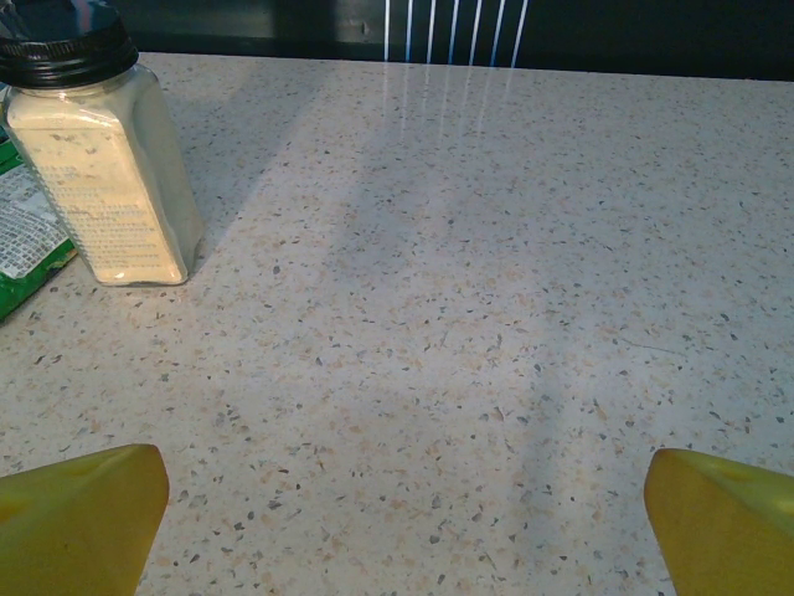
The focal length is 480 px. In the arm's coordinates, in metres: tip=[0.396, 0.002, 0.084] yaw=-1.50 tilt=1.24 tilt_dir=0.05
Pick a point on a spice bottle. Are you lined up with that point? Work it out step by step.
Spice bottle: at (87, 121)
Where the gripper would land if it went straight down: (388, 577)
Offset right in the image ~ -0.106 m
Offset up in the image ~ 0.110 m
Image right, in the arm's axes = (cos(yaw), sin(yaw)) = (cos(-1.50), sin(-1.50)) = (0.071, -0.997)
Image up, in the arm's axes = (-sin(yaw), cos(yaw)) = (0.997, 0.071)
Move = offset right * image right + offset up * image up = -0.106 * (0.071, -0.997) + 0.110 * (0.997, 0.071) = (0.102, 0.113) m
Target = tip + move = (0.396, 0.002) + (0.102, 0.113) = (0.498, 0.115) m
Distance to move = sqrt(0.102**2 + 0.113**2) = 0.152 m
Lined up (within 0.02 m)? 0.152 >= 0.02, so no
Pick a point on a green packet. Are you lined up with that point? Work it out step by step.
Green packet: at (37, 247)
Where the gripper would land if it went straight down: (388, 577)
Offset right in the image ~ -0.157 m
Offset up in the image ~ 0.118 m
Image right, in the arm's axes = (cos(yaw), sin(yaw)) = (cos(-1.50), sin(-1.50)) = (0.071, -0.997)
Image up, in the arm's axes = (-sin(yaw), cos(yaw)) = (0.997, 0.071)
Move = offset right * image right + offset up * image up = -0.157 * (0.071, -0.997) + 0.118 * (0.997, 0.071) = (0.106, 0.165) m
Target = tip + move = (0.396, 0.002) + (0.106, 0.165) = (0.502, 0.167) m
Distance to move = sqrt(0.106**2 + 0.165**2) = 0.196 m
Lined up (within 0.02 m)? 0.196 >= 0.02, so no
